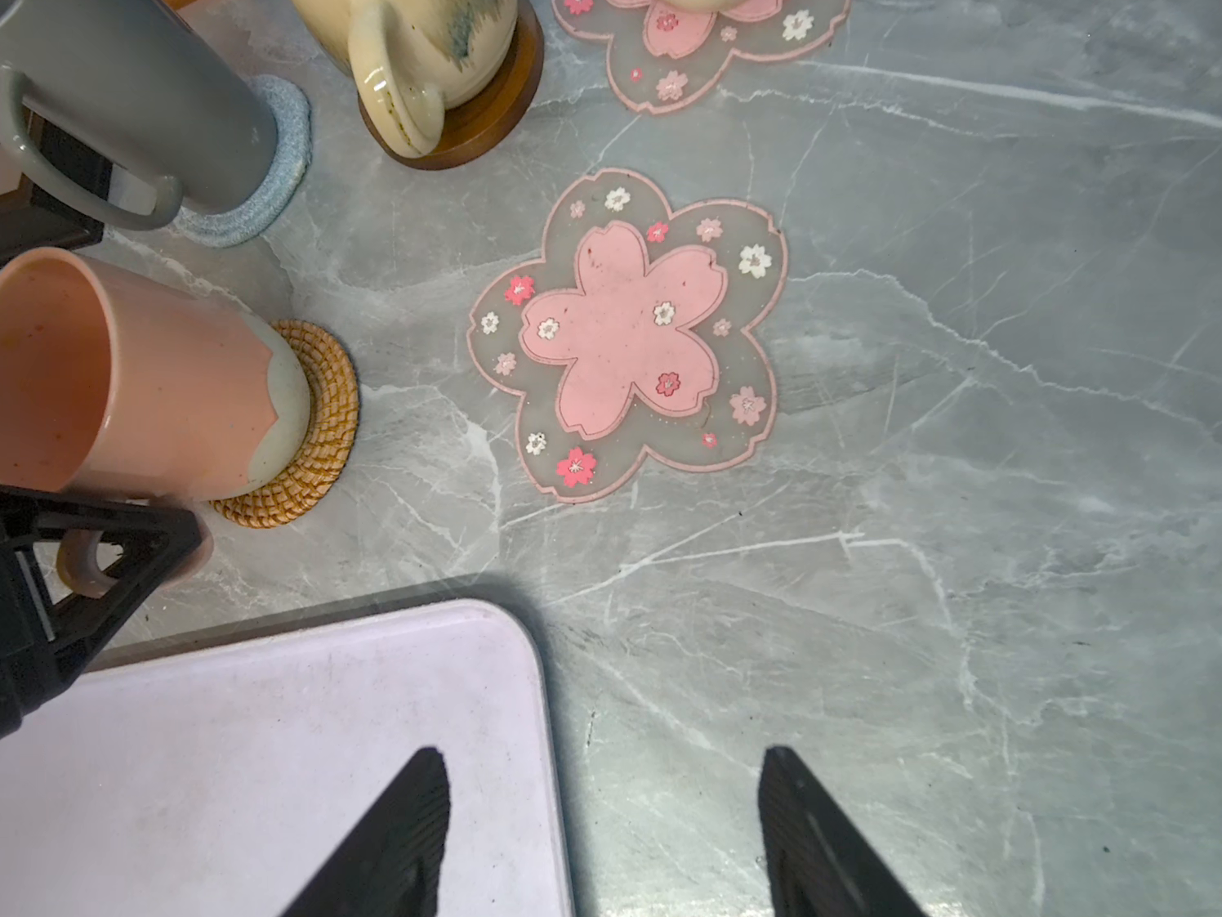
teleop here, will the pink flower coaster at (607, 331) fit between the pads at 7 centimetres open? (yes/no) no
Camera distance of the rattan coaster at (264, 508) (cm)? Digits only. 28.4
How far does the pink flower coaster at (607, 331) lie from the point of view of this shot (cm)? Digits only. 26.1
